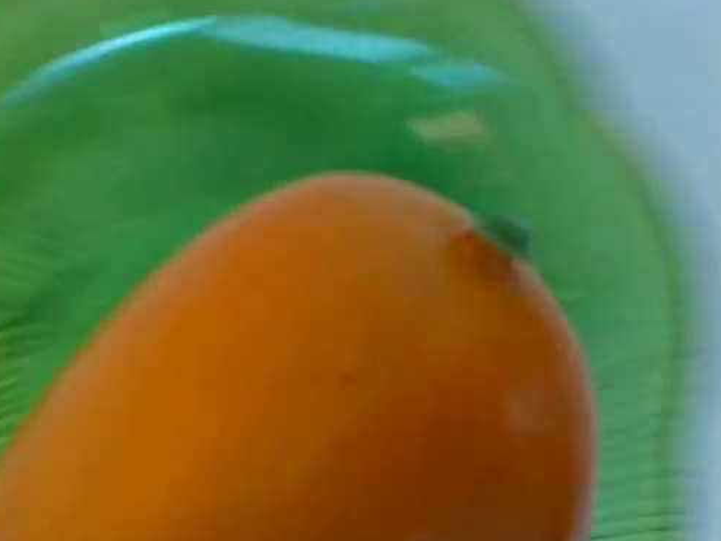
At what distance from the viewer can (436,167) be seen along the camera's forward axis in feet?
1.215

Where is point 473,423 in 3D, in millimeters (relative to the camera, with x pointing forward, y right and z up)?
(109, 9, -12)

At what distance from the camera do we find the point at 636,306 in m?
0.378

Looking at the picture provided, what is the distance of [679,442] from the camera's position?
36.7 cm

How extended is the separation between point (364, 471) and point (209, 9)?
0.257 m

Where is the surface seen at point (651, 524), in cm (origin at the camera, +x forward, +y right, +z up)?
(36.2, 7.7, -6.8)

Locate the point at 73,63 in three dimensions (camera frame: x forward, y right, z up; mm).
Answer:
(332, -72, 53)

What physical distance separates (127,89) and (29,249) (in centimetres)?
4.8

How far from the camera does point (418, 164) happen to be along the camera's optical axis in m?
0.370

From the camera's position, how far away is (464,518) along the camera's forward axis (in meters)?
0.106

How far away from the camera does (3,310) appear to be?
1.076ft

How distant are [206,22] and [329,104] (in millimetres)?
41

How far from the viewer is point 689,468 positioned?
39.0cm

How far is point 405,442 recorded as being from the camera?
0.104 metres

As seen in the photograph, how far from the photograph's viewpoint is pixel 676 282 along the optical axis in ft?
1.283
